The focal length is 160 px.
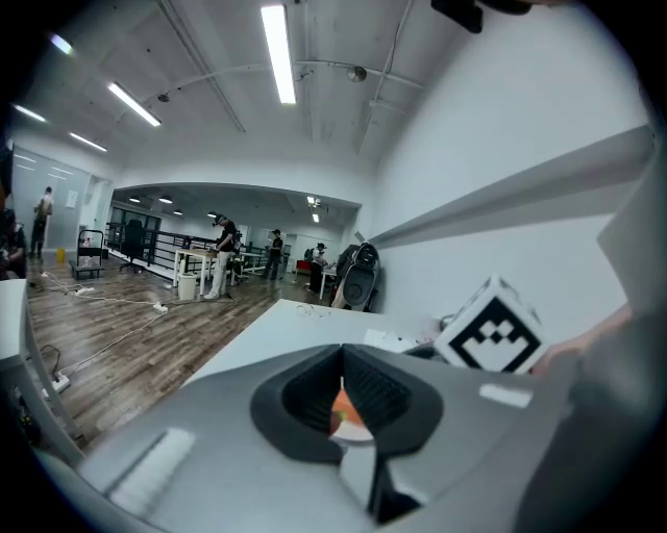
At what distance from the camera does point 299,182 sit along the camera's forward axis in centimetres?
251.8

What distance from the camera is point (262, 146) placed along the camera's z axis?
239.1 cm

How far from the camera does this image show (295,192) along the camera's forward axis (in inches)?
101.53

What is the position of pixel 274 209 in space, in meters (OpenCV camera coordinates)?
(-1.890, -1.722, 4.473)

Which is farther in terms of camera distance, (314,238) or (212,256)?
(314,238)

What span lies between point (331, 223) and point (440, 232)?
389.1 cm

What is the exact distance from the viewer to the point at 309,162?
2.52 metres

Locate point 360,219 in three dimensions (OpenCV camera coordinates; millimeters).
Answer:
(403, -822, 2669)

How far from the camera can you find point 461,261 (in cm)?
84.6

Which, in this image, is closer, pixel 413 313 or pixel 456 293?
pixel 456 293

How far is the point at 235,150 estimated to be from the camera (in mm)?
2330

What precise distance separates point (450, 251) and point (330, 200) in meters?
2.29

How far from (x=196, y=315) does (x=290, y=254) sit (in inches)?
136.58

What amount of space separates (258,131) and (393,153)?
2592 millimetres

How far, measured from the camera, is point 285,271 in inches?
197.66

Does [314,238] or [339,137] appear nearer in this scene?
[339,137]

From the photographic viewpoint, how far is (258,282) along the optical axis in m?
3.88
